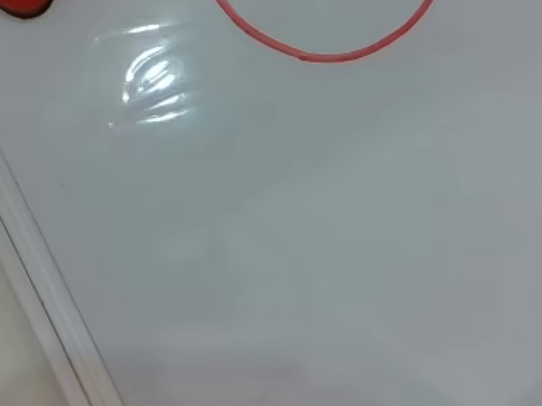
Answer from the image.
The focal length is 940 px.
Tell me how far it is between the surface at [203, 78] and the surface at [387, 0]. Approximately 3.1 inches.
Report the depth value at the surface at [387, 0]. I'd estimate 14.4 inches.
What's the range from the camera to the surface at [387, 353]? It's 14.4 inches away.
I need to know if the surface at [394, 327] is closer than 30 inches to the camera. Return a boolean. true
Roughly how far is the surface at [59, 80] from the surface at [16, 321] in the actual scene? Approximately 3.5 inches.
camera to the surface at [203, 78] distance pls 13.9 inches, roughly.
